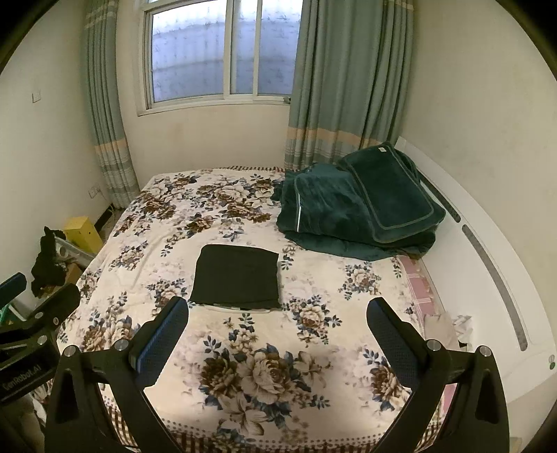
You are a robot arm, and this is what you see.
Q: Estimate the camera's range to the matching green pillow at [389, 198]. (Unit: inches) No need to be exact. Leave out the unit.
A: 37
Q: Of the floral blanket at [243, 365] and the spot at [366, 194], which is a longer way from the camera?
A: spot at [366, 194]
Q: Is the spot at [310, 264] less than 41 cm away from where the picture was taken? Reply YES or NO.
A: NO
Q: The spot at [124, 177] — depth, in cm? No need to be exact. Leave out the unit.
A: 166
